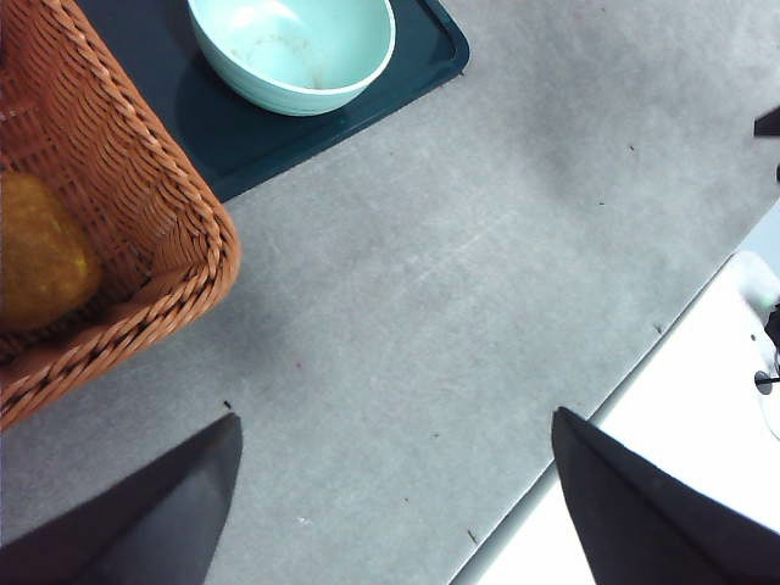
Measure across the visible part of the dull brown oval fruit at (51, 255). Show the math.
Actual size ≈ 5.9 cm
Edge pixels: (51, 190), (51, 324)
Size in the image = 324 − 190 = 134 px
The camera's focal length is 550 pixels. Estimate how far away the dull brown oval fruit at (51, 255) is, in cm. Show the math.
Distance from the camera = focal length × actual size / size in the image = 550 × 5.9 / 134 = 24.2 cm
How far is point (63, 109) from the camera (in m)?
0.279
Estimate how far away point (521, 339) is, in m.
0.377
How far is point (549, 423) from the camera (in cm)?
36.5
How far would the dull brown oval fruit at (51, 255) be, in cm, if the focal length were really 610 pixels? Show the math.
Distance from the camera = focal length × actual size / size in the image = 610 × 5.9 / 134 = 26.9 cm
